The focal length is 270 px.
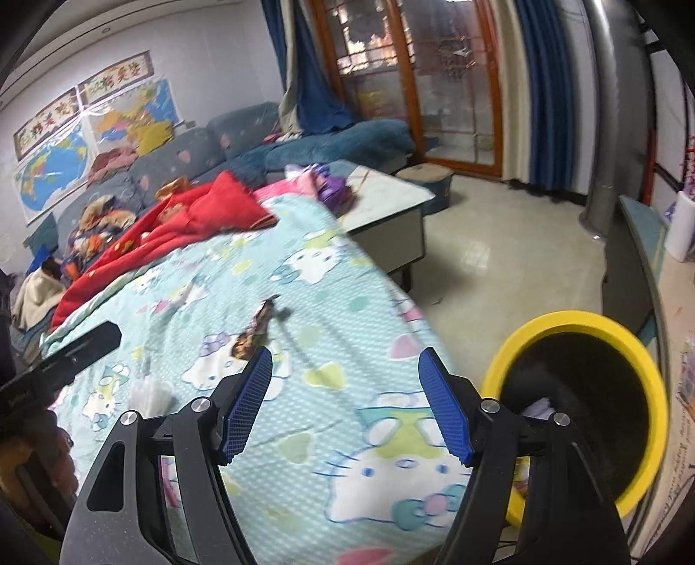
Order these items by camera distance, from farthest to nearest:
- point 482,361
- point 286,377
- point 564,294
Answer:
point 564,294, point 482,361, point 286,377

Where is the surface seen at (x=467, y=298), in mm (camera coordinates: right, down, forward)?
(483, 52, 981)

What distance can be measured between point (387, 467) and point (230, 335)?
0.217m

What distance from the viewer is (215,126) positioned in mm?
2218

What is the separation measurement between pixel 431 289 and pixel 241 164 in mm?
1934

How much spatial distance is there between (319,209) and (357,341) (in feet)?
0.978

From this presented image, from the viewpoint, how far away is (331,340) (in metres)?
0.242

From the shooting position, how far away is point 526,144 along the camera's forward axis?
127.7 centimetres

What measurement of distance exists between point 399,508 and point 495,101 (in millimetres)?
2284

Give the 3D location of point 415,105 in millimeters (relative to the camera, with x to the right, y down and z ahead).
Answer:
(611, -1571, 1888)

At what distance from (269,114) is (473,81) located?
2188 millimetres

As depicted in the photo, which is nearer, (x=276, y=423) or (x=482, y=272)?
(x=276, y=423)

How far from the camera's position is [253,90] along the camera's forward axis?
253.8 centimetres

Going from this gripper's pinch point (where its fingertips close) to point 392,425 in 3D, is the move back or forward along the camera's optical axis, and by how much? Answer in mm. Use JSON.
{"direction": "forward", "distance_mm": 37}

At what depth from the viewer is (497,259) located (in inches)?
43.66

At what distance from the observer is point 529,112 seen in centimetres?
110.5

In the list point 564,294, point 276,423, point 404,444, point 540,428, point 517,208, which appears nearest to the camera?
point 540,428

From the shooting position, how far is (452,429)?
73mm

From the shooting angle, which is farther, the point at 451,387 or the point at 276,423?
the point at 276,423

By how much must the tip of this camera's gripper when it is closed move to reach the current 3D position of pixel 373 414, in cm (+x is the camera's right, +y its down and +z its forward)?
(1.9, 5.7, 4.7)

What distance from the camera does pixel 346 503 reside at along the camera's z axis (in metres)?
0.129

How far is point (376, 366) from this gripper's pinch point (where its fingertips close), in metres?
0.093

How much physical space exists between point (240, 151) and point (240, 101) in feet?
2.770

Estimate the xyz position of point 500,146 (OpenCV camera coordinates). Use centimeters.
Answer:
(121.2, -108.6, 161.7)

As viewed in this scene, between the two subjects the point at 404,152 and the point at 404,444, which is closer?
the point at 404,444

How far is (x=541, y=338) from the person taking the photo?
0.254 meters

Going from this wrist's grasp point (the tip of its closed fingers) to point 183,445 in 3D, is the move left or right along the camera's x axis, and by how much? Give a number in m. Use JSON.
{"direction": "left", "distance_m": 0.045}
